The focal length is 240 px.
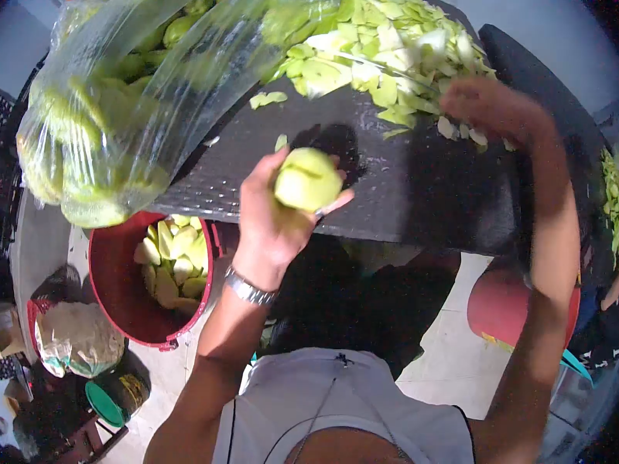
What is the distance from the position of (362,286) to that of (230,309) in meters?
0.238

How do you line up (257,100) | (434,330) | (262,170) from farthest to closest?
(434,330), (257,100), (262,170)

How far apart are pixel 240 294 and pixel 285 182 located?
0.457 ft

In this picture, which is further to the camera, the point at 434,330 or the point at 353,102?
the point at 434,330

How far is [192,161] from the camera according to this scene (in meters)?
0.328

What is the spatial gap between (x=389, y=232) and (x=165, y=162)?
1.061ft

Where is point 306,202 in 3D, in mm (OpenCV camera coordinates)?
(-3, -30, 249)

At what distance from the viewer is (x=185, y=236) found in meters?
0.734

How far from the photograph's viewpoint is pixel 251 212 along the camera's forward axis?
0.810 ft

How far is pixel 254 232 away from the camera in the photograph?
250 millimetres

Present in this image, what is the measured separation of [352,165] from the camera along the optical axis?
1.088 feet

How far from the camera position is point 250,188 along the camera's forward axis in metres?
0.246

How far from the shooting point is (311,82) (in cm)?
33.3

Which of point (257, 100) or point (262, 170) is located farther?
point (257, 100)

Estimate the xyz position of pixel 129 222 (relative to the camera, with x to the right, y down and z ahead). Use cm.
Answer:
(-65.0, -3.6, 68.9)

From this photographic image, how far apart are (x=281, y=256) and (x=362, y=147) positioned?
201 mm

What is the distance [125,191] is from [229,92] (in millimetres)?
197

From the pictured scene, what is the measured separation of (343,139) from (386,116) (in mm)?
86

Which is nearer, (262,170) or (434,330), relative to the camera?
(262,170)

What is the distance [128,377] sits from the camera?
0.817 metres

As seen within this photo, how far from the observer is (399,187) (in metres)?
0.336

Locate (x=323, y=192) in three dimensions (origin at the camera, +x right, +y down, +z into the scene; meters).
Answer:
(0.015, -0.041, 0.252)

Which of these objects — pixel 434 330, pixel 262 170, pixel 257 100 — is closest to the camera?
pixel 262 170
